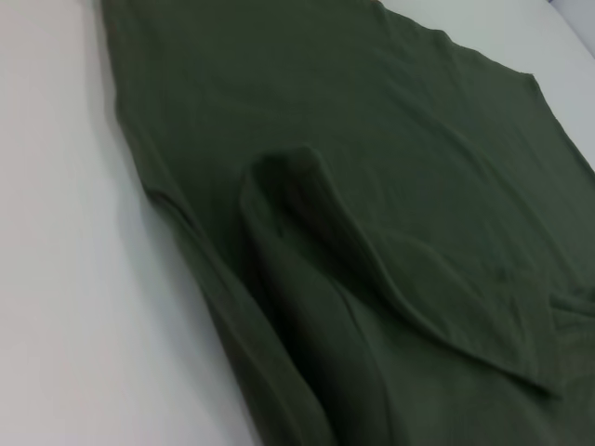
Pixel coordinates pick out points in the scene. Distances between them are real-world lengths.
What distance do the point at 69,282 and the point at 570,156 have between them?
0.51 m

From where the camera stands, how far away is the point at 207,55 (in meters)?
0.32

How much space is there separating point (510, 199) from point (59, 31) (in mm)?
324

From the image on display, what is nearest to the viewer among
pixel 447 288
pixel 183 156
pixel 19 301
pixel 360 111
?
pixel 19 301

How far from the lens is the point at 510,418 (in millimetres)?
274

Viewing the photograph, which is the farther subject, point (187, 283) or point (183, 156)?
point (183, 156)

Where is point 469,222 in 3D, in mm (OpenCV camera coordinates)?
(116, -3, 370)

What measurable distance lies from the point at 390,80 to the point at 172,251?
27.5cm

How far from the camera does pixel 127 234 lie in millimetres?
216

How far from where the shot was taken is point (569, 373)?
0.33m

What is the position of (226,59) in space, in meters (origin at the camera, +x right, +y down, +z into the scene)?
(-0.037, -0.096, 0.328)

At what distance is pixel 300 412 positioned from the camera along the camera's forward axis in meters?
0.20

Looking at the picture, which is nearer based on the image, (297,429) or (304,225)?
(297,429)

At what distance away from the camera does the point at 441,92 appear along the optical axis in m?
0.48

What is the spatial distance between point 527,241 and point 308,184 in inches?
7.79

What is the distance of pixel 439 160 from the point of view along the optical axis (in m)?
0.40

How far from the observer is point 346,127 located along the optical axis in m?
0.36

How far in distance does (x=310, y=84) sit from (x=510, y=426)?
23.0 centimetres

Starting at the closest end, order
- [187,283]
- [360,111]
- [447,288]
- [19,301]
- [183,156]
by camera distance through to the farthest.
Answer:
[19,301]
[187,283]
[183,156]
[447,288]
[360,111]

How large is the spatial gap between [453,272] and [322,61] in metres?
0.17

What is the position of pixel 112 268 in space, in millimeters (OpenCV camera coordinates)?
(-64, 15, 204)

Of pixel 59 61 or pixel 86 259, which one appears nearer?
pixel 86 259

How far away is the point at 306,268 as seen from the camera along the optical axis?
248mm
